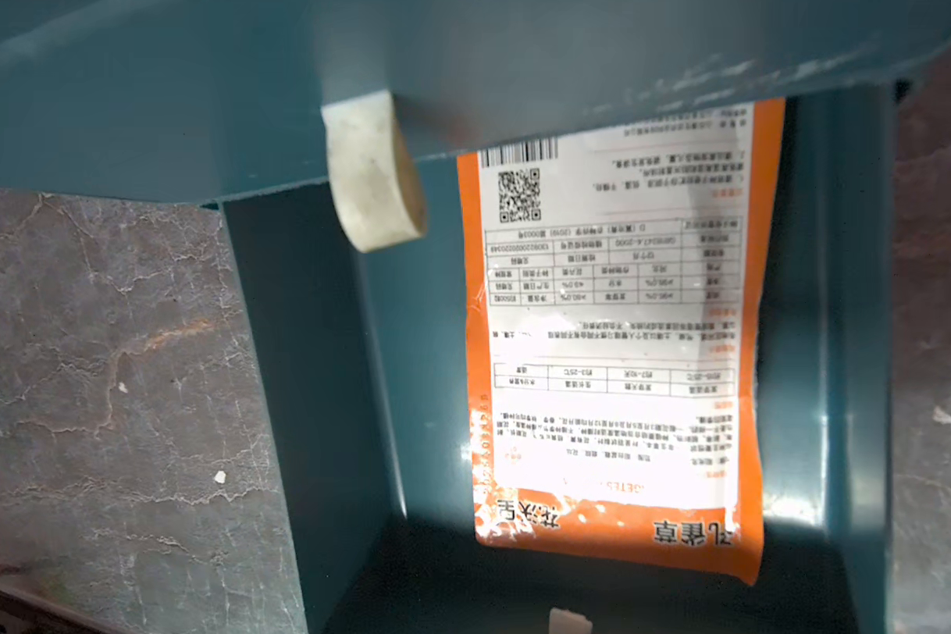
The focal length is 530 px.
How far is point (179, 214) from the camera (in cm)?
26.4
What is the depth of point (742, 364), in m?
0.182
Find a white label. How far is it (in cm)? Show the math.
Position in the image: (613, 211)
Edges: (487, 298), (740, 307)
Size in the image = sqrt((740 - 487)^2 + (307 - 298)^2) = 253 px
Actual size ≈ 9.5 cm
Distance from the camera = focal length * actual size / size in the image = 530 * 9.5 / 253 = 19.9 cm
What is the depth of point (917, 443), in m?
0.170
